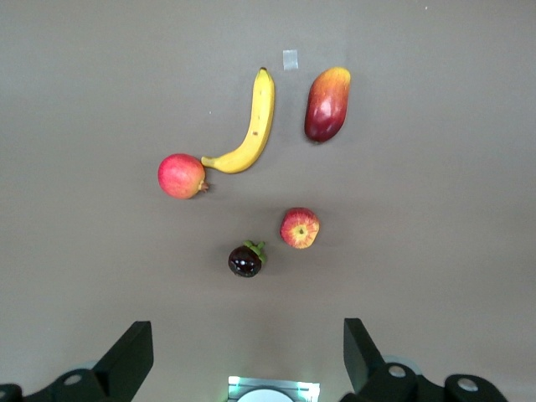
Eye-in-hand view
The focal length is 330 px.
**Question:** If the image were flipped horizontally, which would be further left, the apple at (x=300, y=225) or the pinkish-red round fruit at (x=181, y=172)?
**Answer:** the apple

**Question:** If a robot correctly reported which side of the pinkish-red round fruit at (x=181, y=172) the apple is on, what did it report, left or right?
**Answer:** right

